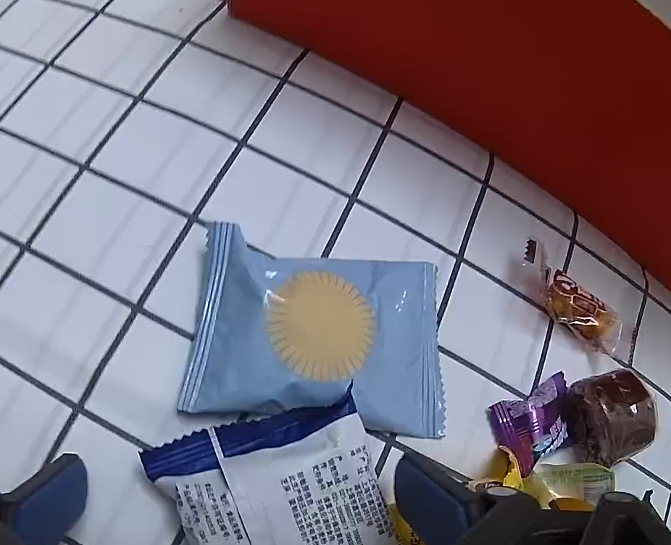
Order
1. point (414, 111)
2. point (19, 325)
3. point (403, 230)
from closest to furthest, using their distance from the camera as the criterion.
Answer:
point (19, 325)
point (403, 230)
point (414, 111)

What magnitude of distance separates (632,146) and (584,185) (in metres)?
0.036

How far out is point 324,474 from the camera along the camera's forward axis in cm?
14.6

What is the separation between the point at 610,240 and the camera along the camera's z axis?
0.238m

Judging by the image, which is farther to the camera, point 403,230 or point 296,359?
point 403,230

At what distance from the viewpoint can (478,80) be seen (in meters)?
0.207

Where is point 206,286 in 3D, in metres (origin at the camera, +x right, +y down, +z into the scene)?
(-0.041, 0.004, 0.172)

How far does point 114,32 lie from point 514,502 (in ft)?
0.774

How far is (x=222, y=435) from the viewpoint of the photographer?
14.9 centimetres

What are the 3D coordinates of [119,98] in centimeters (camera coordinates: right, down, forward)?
(-8.5, -7.3, 20.2)

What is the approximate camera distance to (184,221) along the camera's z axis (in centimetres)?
18.7

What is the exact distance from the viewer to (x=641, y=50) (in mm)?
152

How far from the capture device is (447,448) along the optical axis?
0.179 m

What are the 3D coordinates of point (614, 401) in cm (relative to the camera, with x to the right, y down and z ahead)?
(10.6, 4.4, 18.0)

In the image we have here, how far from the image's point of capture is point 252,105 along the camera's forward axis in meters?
0.215

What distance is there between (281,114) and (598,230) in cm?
15.5

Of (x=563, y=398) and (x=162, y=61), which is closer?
(x=563, y=398)

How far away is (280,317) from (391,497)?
0.069 m

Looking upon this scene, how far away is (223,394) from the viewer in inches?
6.13

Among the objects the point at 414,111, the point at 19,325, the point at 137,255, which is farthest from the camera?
the point at 414,111

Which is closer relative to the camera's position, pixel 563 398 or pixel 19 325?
pixel 19 325

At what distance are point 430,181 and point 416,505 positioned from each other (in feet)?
0.444

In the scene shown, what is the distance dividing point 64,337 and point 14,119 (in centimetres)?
9.8
